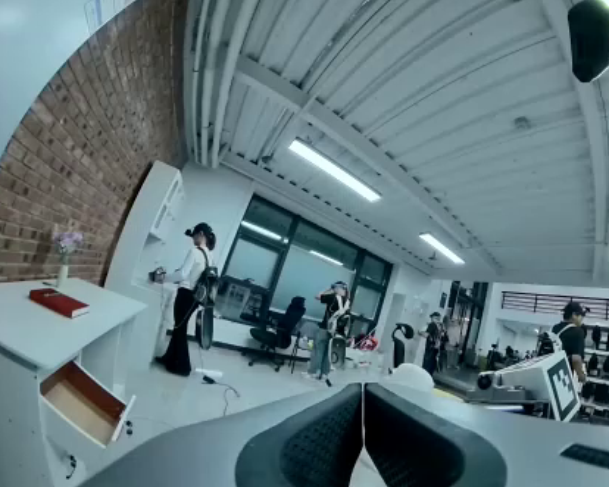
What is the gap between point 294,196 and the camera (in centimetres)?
420.1

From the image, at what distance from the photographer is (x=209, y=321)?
2.359 metres

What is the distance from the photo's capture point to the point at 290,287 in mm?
4458

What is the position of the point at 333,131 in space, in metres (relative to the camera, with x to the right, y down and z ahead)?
(0.259, -1.178, 2.259)

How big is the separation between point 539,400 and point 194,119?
3278 millimetres

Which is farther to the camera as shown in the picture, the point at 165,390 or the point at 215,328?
the point at 215,328

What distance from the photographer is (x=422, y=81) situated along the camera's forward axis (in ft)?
4.951

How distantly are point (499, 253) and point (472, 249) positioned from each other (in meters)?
0.790

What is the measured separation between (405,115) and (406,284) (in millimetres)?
4039

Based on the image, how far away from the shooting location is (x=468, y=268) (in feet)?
13.061

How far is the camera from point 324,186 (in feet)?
12.785

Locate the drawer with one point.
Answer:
(80, 402)

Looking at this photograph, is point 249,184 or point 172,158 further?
point 249,184

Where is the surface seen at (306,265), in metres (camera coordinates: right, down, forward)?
(0.037, 0.451, 4.627)

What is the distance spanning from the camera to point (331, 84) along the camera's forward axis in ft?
6.429

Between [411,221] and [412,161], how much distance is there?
1618mm

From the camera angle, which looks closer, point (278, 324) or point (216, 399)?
point (216, 399)

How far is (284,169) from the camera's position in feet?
12.646
